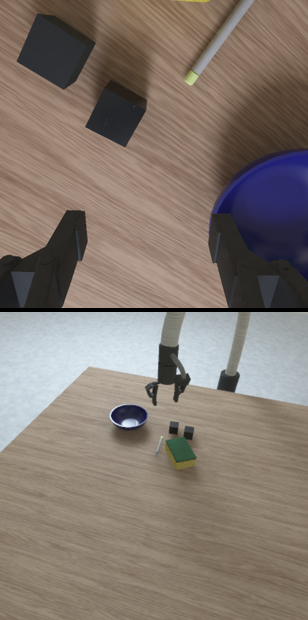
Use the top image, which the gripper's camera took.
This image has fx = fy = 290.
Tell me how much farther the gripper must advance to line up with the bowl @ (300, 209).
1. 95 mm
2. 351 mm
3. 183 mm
1. 95 mm
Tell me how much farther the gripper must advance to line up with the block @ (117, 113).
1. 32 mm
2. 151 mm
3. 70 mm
3. 70 mm
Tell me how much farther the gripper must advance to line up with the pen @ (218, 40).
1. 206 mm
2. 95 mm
2. 95 mm
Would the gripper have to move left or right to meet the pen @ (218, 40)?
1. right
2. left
1. right
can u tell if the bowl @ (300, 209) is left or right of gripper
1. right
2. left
1. right
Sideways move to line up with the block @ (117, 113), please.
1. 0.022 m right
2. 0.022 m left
2. 0.022 m left
